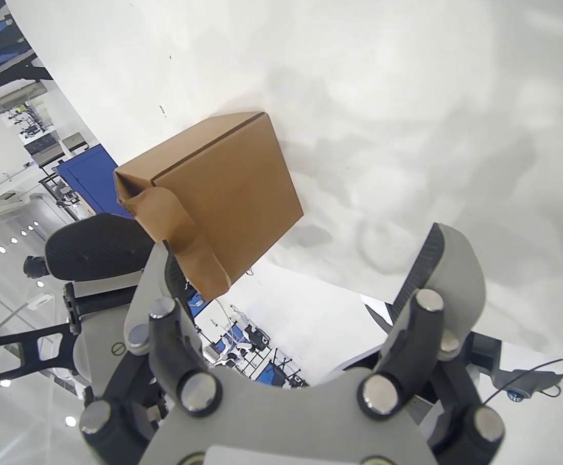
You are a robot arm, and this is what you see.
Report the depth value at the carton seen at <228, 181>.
13.8 cm
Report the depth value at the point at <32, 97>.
382.7 cm
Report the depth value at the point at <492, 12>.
6.2 cm
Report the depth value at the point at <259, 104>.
14.8 cm
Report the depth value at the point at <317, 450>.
5.0 cm
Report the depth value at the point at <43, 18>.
31.7 cm
